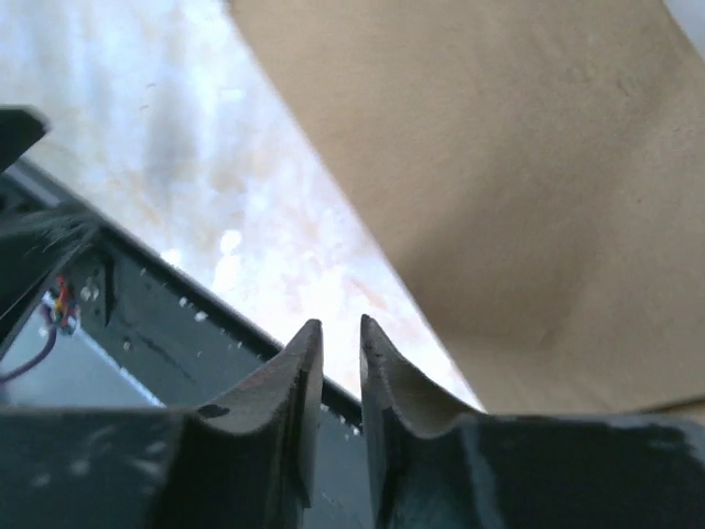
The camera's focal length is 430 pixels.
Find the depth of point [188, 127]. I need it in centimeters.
Point [188, 127] sits about 24.8 centimeters away.

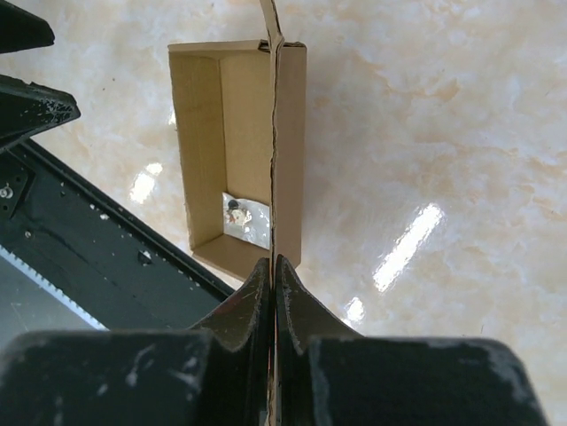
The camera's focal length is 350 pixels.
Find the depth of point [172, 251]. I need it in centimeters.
Point [172, 251] sits about 38.2 centimeters away.

